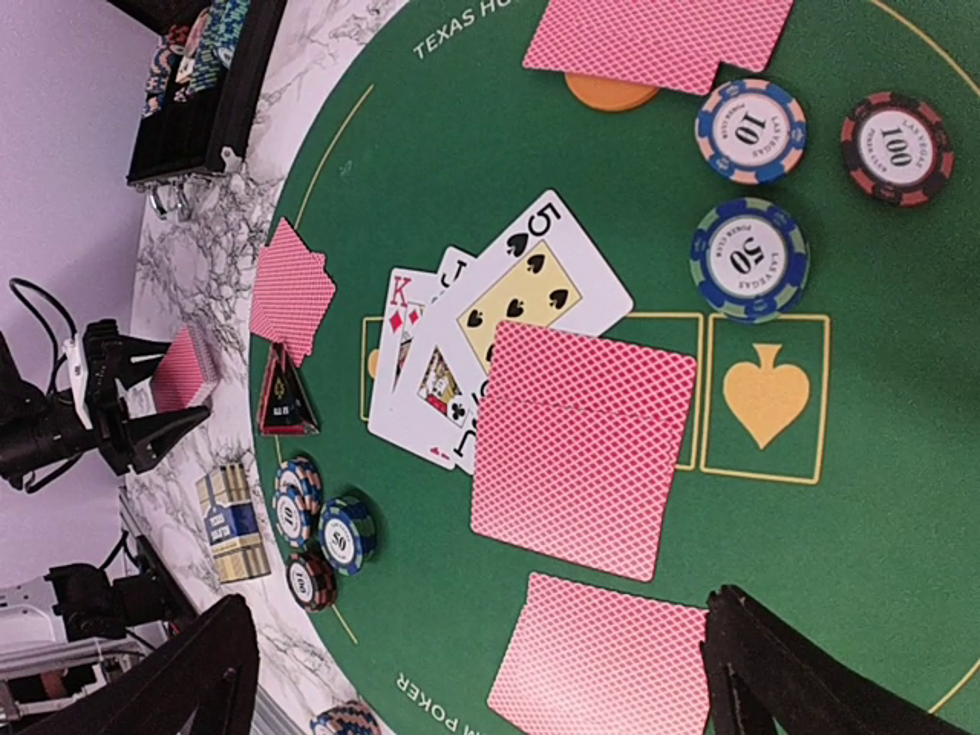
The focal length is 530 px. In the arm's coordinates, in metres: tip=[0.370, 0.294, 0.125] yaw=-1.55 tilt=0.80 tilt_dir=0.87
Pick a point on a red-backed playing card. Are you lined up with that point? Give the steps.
Red-backed playing card: pixel (601, 659)
Spot straight below the gripper: (666, 512)
Offset right in the image ≈ -0.023 m
Offset up in the image ≈ -0.067 m
Image right, in the arm's axes = (cos(yaw), sin(yaw)) = (cos(-1.55), sin(-1.55)) = (0.021, -1.000)
Image up, in the arm's axes = (-sin(yaw), cos(yaw)) = (1.000, 0.021)
Move = offset right × image right + offset up × image up = -0.023 × (0.021, -1.000) + (-0.067) × (1.000, 0.021) = (-0.067, 0.022) m
New position = tip + move = (0.370, 0.294) + (-0.067, 0.022) = (0.303, 0.316) m
Length of the move = √((-0.067)² + 0.022²) = 0.071 m
Lined up (within 0.02 m)? 0.071 ≥ 0.02, so no
